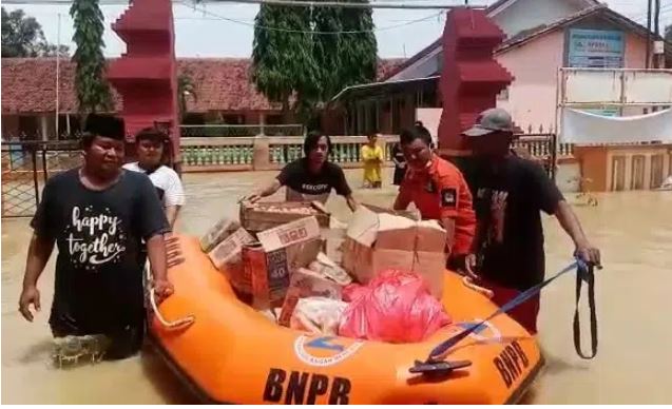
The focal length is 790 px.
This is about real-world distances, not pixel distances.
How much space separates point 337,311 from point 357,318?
162mm

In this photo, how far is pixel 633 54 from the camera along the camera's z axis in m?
25.8

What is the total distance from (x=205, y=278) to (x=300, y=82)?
25936 mm

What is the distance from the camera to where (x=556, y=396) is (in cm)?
430

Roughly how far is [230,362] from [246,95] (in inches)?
1198

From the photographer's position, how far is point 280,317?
4062mm

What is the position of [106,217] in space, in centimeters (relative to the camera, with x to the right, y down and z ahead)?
(-118, 7, 405)

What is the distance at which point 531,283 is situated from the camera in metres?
4.38

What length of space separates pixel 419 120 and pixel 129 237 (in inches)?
507

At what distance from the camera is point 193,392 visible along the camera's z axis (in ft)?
12.5

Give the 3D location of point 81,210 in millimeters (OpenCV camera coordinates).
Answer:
(-1291, 29, 4016)

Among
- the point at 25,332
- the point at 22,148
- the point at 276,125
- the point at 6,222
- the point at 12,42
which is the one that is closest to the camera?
the point at 25,332

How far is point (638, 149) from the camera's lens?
50.6ft

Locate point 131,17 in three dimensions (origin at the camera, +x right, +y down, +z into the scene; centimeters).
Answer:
(-221, -202, 854)

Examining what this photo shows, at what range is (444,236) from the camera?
13.4 ft

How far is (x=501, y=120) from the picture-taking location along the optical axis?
13.7 ft

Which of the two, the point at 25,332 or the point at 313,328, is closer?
the point at 313,328

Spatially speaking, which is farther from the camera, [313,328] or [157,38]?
[157,38]

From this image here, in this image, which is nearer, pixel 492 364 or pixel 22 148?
pixel 492 364

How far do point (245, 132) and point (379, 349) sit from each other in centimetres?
2629

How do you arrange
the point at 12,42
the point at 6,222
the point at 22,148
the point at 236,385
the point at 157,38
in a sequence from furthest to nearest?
the point at 12,42, the point at 22,148, the point at 6,222, the point at 157,38, the point at 236,385

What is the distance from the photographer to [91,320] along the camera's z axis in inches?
168

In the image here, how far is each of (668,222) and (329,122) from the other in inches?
893
